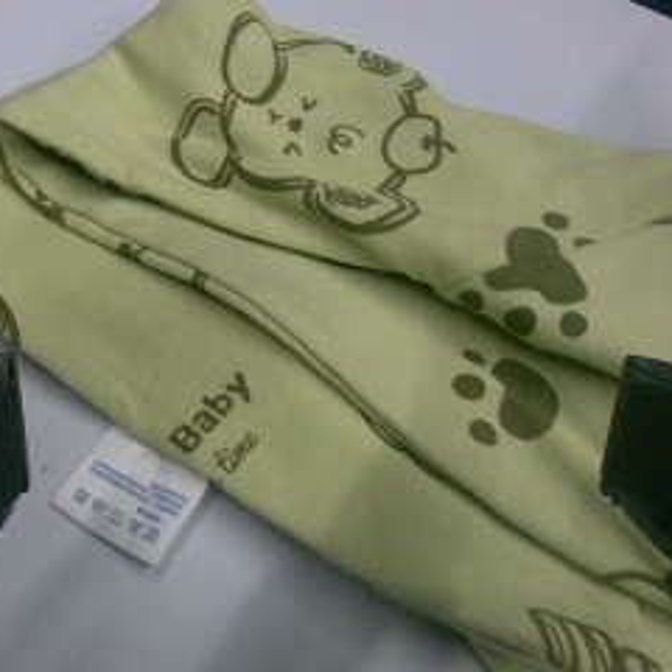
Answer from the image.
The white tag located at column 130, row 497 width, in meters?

Approximately 0.026 meters.

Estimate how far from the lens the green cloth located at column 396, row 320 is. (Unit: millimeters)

Approximately 153 millimeters.

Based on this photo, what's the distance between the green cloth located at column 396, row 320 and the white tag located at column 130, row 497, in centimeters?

I'd say 7.6 centimeters.

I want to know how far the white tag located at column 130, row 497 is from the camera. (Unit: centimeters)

Estimated at 12.4 centimeters.

